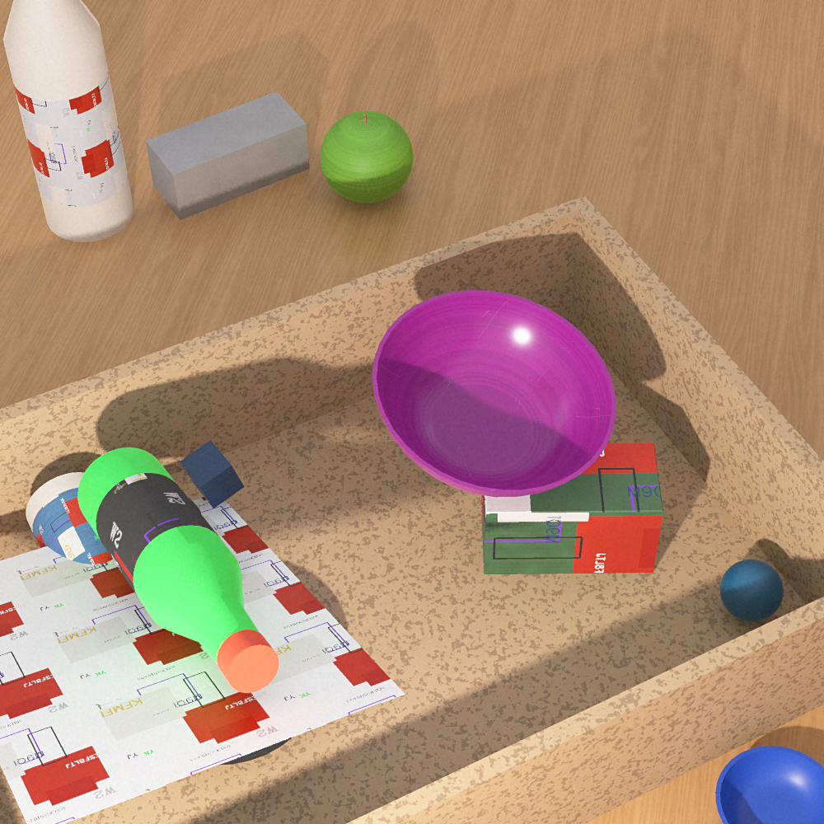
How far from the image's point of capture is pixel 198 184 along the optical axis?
1394 mm

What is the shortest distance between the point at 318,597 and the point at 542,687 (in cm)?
17.1

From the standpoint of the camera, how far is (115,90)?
1.532m

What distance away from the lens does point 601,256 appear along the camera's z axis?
4.017 feet

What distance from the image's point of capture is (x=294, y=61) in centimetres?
155.9

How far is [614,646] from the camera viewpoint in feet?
3.640

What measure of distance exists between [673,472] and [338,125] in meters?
0.426

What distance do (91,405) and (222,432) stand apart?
11.9cm

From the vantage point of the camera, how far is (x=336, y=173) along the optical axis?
1379 millimetres

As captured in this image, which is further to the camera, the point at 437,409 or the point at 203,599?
the point at 437,409

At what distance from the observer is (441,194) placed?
1.427 m

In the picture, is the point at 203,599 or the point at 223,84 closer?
the point at 203,599

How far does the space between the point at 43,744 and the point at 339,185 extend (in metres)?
0.642

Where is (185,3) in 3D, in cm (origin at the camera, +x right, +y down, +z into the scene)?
(-22.7, -40.9, 162.5)

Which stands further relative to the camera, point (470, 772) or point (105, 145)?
point (105, 145)

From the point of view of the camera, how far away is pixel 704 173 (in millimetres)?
1442

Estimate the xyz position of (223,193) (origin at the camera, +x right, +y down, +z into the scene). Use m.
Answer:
(-0.165, -0.191, 1.416)
